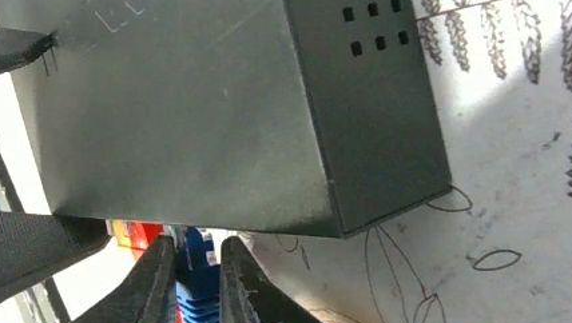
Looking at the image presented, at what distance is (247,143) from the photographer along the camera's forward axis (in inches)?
3.62

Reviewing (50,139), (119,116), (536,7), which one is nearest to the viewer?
(536,7)

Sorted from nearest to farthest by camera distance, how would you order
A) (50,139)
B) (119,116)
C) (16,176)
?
(119,116), (50,139), (16,176)

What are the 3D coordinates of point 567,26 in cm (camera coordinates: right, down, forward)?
(3.4, -1.7, 7.8)

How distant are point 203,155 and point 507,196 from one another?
0.050 meters

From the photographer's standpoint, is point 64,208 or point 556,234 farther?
point 64,208

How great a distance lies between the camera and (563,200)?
8.4 centimetres

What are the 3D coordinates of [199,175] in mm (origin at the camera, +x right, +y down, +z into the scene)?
(-16, 3, 108)

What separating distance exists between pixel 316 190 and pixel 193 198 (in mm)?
37

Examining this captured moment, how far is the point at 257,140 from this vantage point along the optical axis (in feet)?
0.296

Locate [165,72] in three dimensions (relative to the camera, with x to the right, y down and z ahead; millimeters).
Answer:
(-23, -16, 106)

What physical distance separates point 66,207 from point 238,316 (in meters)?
0.116

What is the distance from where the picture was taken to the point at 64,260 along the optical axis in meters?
0.184

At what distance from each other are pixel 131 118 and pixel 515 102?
76 mm

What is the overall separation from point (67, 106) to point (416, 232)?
0.335 feet

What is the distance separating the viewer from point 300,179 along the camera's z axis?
0.278 feet

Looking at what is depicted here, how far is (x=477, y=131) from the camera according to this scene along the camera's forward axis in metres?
0.091

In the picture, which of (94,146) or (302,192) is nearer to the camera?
(302,192)

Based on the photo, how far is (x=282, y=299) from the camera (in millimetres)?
99

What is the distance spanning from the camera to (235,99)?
9.1 cm

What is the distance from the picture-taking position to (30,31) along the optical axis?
6.51 inches

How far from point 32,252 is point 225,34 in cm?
13.7
